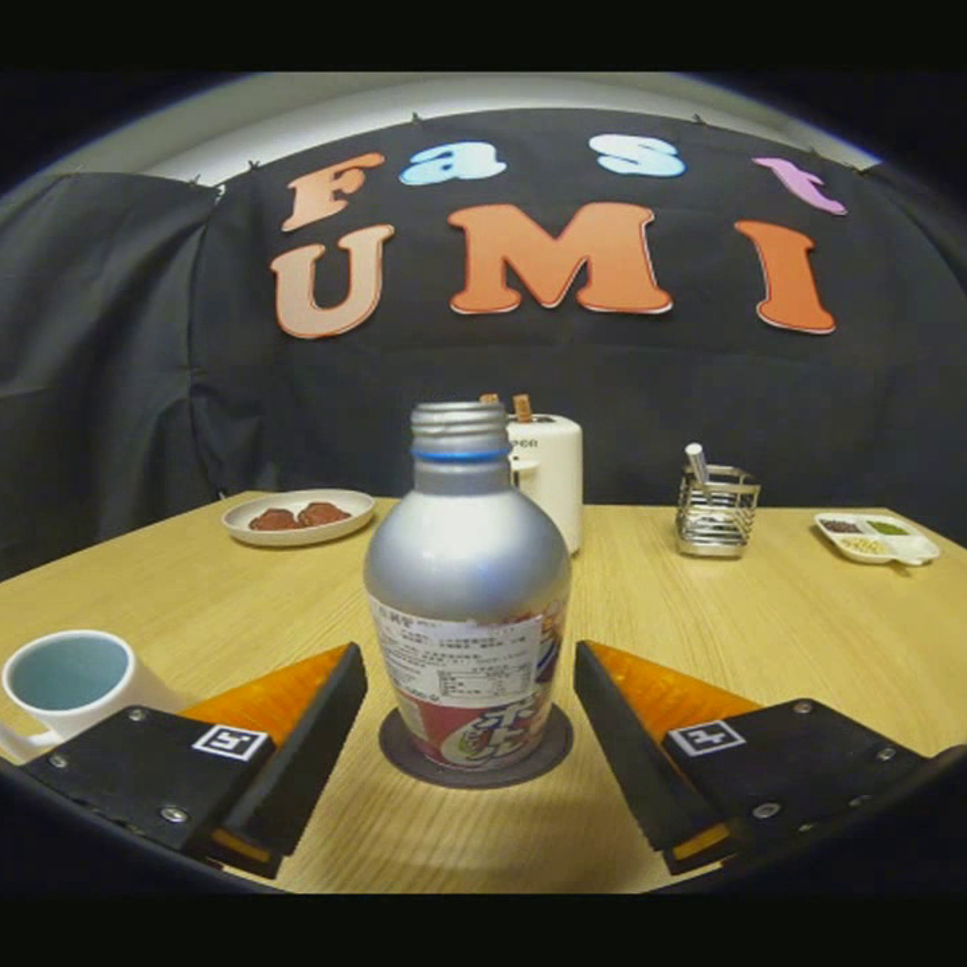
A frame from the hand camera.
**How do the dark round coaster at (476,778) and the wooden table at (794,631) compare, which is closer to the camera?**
the dark round coaster

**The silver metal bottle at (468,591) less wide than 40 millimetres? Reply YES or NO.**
NO

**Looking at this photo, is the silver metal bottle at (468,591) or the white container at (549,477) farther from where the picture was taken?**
the white container

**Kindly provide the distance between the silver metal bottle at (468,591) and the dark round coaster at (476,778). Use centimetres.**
11.8 centimetres

